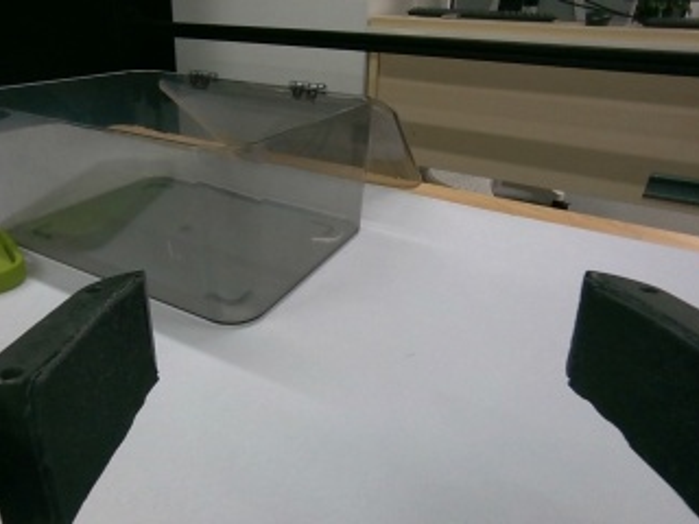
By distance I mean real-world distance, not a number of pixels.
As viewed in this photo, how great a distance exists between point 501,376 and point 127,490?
0.549 ft

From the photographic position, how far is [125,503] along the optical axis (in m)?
0.16

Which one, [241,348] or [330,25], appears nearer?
[241,348]

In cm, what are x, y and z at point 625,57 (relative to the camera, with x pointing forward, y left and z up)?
(91.8, -51.6, 38.3)

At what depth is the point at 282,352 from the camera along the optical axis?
9.27 inches

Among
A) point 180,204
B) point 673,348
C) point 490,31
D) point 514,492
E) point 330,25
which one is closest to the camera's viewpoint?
point 673,348

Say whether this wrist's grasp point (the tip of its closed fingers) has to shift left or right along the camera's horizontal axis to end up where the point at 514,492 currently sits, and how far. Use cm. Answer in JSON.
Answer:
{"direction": "right", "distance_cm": 5.8}

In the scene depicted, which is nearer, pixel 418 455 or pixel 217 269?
pixel 418 455

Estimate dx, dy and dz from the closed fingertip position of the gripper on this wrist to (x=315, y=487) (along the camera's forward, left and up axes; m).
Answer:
(0.057, 0.014, -0.075)

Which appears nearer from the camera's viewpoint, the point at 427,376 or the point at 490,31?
the point at 427,376

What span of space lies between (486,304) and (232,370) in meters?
0.15

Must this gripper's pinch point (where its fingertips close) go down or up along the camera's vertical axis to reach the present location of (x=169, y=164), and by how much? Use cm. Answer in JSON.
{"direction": "up", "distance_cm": 5.2}

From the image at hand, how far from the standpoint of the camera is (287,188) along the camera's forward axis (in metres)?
0.25

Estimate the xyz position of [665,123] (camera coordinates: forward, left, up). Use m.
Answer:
(1.204, -0.768, 0.339)

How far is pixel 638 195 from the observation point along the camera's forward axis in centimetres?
130.3

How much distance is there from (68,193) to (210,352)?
127 millimetres

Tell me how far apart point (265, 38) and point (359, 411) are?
1201 millimetres

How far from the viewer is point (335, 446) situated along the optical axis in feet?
0.61

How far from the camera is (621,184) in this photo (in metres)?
1.31

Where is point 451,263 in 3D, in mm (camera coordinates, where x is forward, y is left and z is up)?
(329, -69, -1)

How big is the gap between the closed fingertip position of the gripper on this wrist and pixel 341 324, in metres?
0.15

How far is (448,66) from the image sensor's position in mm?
1355

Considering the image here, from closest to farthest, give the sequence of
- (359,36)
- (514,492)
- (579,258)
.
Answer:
(514,492)
(579,258)
(359,36)

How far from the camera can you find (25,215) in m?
0.29

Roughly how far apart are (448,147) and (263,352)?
4.374ft

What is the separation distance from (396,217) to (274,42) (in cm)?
98.0

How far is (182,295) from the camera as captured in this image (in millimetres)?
254
